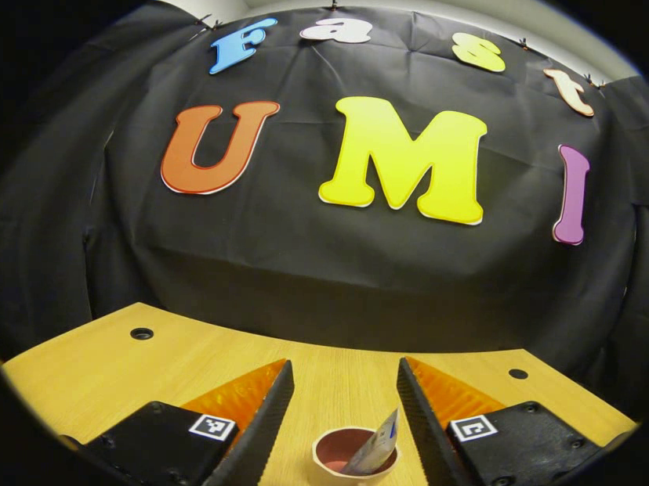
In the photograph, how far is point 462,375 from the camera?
0.362 m

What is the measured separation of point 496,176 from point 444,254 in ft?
0.791

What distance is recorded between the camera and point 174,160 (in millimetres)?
507

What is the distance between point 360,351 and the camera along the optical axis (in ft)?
1.518

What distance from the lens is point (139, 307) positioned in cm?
45.3

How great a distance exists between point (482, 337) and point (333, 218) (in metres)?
0.456

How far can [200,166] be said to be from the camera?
0.508 m

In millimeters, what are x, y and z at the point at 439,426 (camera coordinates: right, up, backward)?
(39, -75, -60)

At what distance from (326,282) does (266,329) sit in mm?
174

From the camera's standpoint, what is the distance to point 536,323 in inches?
17.06

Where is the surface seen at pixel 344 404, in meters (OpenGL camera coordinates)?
(0.022, -0.256, -0.283)

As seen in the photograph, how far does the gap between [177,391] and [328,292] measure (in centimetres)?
34.0

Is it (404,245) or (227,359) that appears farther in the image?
(404,245)

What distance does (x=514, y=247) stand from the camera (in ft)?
1.434

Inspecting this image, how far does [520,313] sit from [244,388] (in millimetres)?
617

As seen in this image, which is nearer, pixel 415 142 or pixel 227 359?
pixel 227 359

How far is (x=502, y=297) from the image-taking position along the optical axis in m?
0.443

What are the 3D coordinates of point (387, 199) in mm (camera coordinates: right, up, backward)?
(120, 96, -468)

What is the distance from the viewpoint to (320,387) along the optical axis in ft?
1.059

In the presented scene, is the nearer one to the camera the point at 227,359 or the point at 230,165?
the point at 227,359

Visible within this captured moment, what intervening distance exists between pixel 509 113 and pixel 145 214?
0.951 meters
